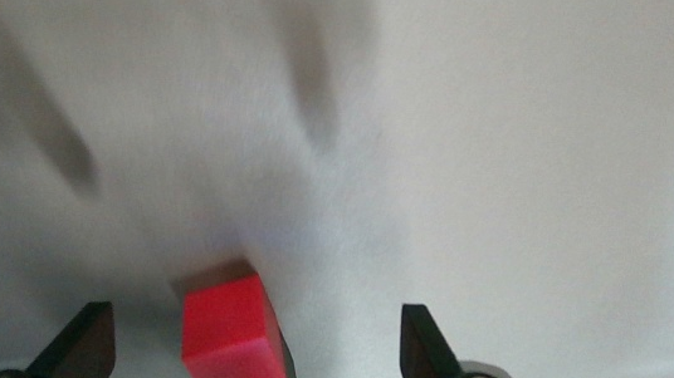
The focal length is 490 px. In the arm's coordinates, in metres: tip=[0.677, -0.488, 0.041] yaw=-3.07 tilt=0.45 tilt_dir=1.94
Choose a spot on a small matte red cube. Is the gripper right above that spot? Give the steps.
Small matte red cube: pixel (233, 359)
Going straight down, the gripper lands at: (247, 241)
Offset right in the picture ≈ -0.010 m
Offset up in the picture ≈ -0.023 m
Picture right, in the arm's axes = (cos(yaw), sin(yaw)) = (cos(-3.07), sin(-3.07)) = (-0.997, -0.072)
Picture up, in the arm's axes = (-sin(yaw), cos(yaw)) = (0.072, -0.997)
Move = offset right * picture right + offset up * picture up = -0.010 * (-0.997, -0.072) + (-0.023) * (0.072, -0.997) = (0.008, 0.024) m
Target = tip + move = (0.677, -0.488) + (0.008, 0.024) = (0.685, -0.464) m
Length of the move = sqrt(0.008^2 + 0.024^2) = 0.025 m
Lined up (within 0.02 m)? 0.025 >= 0.02, so no
